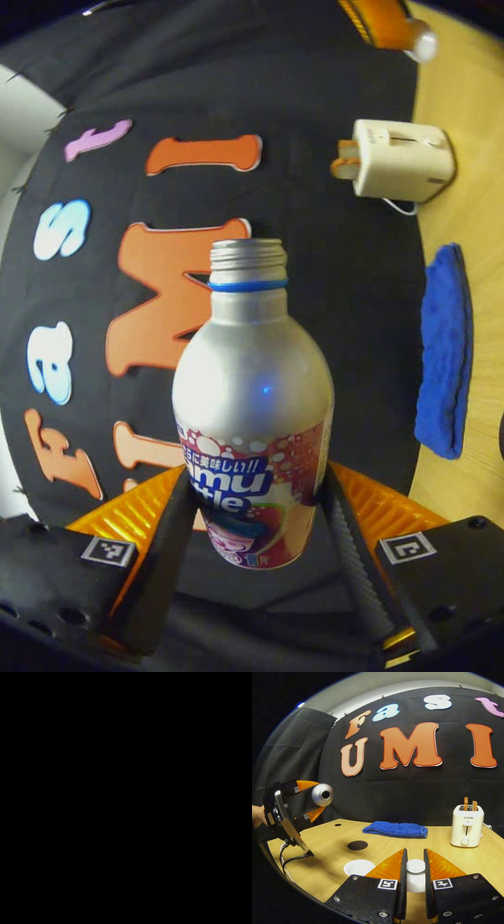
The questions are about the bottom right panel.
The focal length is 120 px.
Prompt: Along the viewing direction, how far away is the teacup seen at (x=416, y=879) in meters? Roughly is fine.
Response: 0.08 m

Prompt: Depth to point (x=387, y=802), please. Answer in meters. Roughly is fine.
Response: 0.72 m

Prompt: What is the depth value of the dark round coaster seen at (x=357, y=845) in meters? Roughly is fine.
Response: 0.49 m

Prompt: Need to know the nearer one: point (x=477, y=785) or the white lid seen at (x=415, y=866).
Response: the white lid seen at (x=415, y=866)

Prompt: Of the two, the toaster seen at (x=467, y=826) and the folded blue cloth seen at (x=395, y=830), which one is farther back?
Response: the folded blue cloth

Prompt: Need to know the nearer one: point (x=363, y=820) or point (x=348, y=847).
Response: point (x=348, y=847)

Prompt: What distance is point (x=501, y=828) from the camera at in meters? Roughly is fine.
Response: 0.32 m

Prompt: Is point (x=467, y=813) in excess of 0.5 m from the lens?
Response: no

